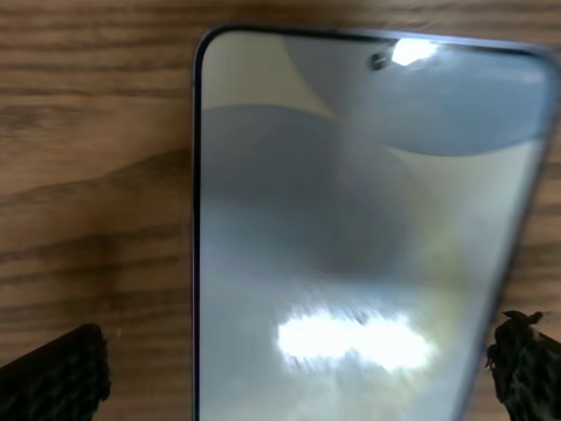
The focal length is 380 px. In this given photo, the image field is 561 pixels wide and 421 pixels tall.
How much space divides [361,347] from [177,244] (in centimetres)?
5.6

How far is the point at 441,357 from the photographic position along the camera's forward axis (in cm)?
10.1

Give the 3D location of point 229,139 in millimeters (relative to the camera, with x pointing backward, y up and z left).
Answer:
(-87, 16, 12)

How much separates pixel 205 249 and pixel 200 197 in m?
0.014

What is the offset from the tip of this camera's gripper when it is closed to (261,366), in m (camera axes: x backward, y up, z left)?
(-0.010, -0.009, 0.007)

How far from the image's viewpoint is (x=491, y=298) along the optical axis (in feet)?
0.316

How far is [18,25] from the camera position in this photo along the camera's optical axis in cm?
8.7

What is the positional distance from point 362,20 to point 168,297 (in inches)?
3.38

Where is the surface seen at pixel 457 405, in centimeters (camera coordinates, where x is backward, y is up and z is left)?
(-10.7, -5.6, -5.1)

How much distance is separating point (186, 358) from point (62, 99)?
0.078m

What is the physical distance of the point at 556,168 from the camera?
0.287 feet

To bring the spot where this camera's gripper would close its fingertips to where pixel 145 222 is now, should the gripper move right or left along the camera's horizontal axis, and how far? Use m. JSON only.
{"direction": "left", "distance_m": 0.037}

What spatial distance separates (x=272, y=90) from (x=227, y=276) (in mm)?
47

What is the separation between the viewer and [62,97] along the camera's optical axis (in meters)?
0.091

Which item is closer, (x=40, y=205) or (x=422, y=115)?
(x=422, y=115)

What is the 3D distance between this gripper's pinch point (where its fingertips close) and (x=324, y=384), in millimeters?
21

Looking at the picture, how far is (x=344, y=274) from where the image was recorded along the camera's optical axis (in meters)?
0.095

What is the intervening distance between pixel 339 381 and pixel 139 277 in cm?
6.3

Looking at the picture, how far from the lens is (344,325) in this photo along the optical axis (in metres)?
0.099

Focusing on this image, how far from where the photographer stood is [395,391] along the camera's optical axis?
10.5cm

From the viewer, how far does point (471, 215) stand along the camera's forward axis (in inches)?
3.45

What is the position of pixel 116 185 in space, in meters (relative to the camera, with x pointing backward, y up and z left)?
(-0.097, 0.006, 0.042)

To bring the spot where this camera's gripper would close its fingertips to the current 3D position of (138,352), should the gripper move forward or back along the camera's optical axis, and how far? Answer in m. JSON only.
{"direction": "forward", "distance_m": 0.020}
